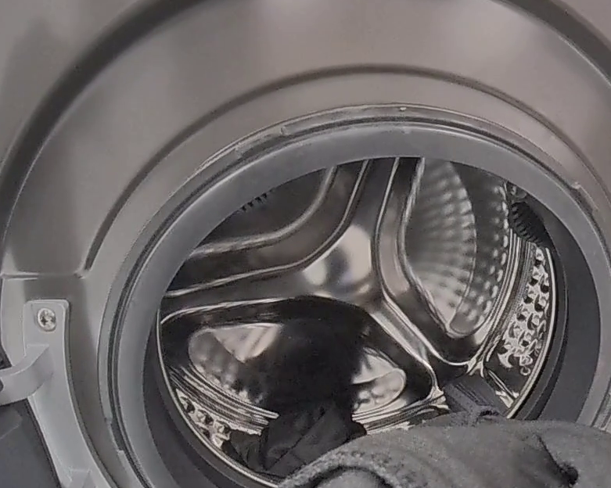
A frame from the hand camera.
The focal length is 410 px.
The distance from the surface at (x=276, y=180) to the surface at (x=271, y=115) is 3 cm.
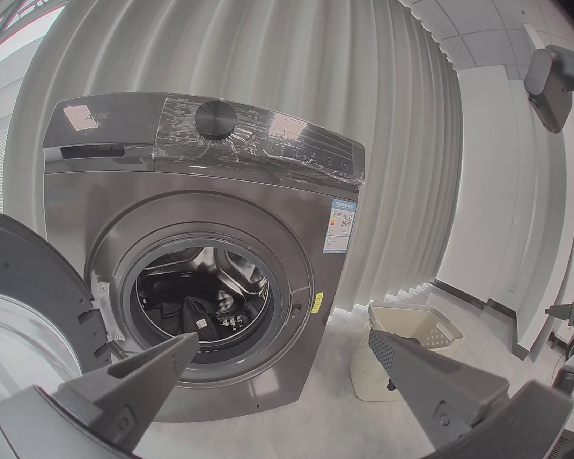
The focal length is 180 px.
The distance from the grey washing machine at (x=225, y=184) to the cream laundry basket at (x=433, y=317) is 96 cm.
